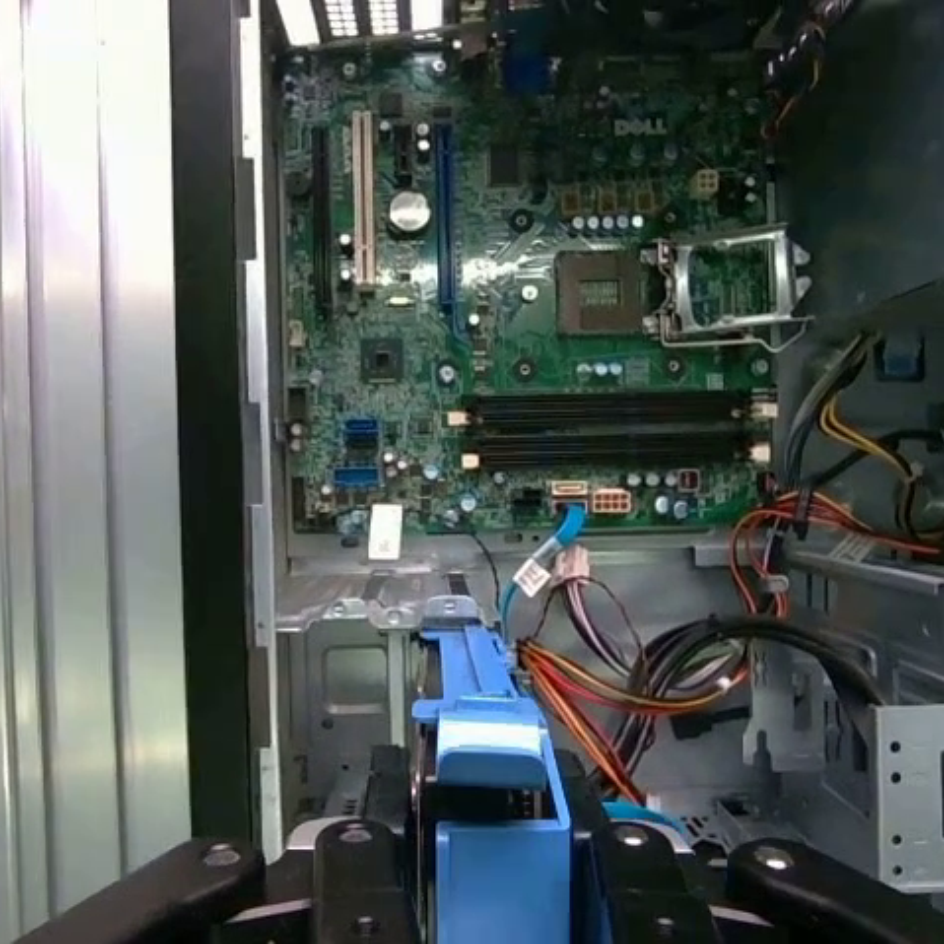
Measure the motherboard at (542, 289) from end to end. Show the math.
True size ≈ 24.1 cm
Endpoints: (285, 292), (778, 288)
Apparent size = √((778 − 285)² + (292 − 288)²) = 493 px
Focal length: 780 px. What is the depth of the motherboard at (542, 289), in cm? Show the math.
Depth = focal length × true size ÷ apparent size = 780 × 24.1 ÷ 493 = 38.1 cm
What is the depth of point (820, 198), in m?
0.353
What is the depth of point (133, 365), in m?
0.413
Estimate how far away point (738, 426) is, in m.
0.385
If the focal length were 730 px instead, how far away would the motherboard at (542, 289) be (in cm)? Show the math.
Depth = focal length × true size ÷ apparent size = 730 × 24.1 ÷ 493 = 35.7 cm
